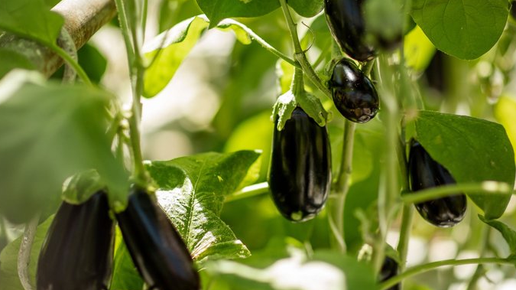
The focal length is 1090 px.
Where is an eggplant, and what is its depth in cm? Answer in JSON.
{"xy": [159, 249], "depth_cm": 113.7}
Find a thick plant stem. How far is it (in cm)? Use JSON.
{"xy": [342, 189], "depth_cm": 140.8}
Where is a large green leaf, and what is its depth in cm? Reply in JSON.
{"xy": [181, 47], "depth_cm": 149.6}
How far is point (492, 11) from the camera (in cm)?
134.1
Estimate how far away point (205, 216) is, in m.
1.365
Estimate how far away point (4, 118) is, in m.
1.016
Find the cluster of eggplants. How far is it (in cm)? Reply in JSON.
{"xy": [93, 253], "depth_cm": 114.8}
